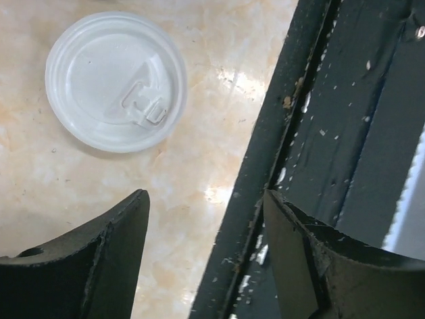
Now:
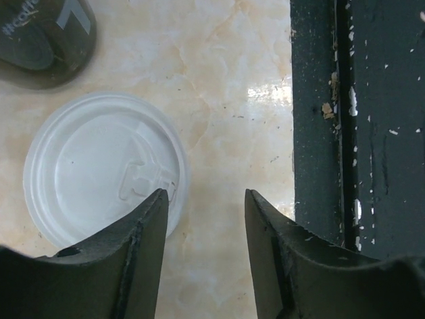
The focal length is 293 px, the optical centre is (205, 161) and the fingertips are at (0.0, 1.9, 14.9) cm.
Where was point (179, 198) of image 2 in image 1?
[167, 122]
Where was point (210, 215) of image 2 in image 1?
[183, 143]
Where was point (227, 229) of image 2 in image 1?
[192, 157]
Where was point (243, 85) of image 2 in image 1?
[240, 59]
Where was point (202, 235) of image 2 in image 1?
[173, 155]
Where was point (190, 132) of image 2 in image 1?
[190, 77]
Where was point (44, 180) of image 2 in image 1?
[62, 67]
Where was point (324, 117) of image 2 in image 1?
[283, 106]
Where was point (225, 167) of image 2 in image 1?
[206, 113]
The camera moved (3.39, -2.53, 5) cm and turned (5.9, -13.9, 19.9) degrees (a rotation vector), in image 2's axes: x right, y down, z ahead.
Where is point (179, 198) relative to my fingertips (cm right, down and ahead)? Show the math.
Match in image 1: (167, 122)
Lens distortion: small
Corrected for the turn = (167, 122) rotated by (-5.9, 13.9, -19.9) degrees = (231, 155)
Parallax in x = 231 - 179 = 52 px
Pixels from centre = 231 - 205 = 26 px
Depth = (focal length × move right - pixels from centre × move ahead) / parallax = (293 × 3.39 - 26 × 5) / 52 = (993.27 - 130) / 52 = 863.27 / 52 = 16.6 cm
Right of the camera = (x - centre x) × depth / focal length = (179 - 205) × 16.6 / 293 = -1.5 cm
Down from the camera = (y - centre y) × depth / focal length = (198 - 161) × 16.6 / 293 = 2.1 cm
Offset = (right, down, depth) - fingertips = (-1.5, 2.1, 16.6) - (0.0, 1.9, 14.9) = (-1.5, 0.2, 1.7) cm
Between the fingers? maybe
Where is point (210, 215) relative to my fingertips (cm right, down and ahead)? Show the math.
Match in image 1: (183, 143)
Lens distortion: small
Corrected for the turn = (183, 143) rotated by (-5.9, 13.9, -19.9) degrees = (254, 169)
Parallax in y = 169 - 215 = -46 px
Pixels from centre = 169 - 161 = 8 px
Depth = (focal length × move down - pixels from centre × move ahead) / parallax = (293 × (-2.53) - 8 × 5) / (-46) = (-741.29 - 40) / (-46) = -781.29 / (-46) = 17.0 cm
Right of the camera = (x - centre x) × depth / focal length = (210 - 205) × 17.0 / 293 = 0.3 cm
Down from the camera = (y - centre y) × depth / focal length = (215 - 161) × 17.0 / 293 = 3.1 cm
Offset = (right, down, depth) - fingertips = (0.3, 3.1, 17.0) - (0.0, 1.9, 14.9) = (0.3, 1.2, 2.1) cm
Between the fingers? no
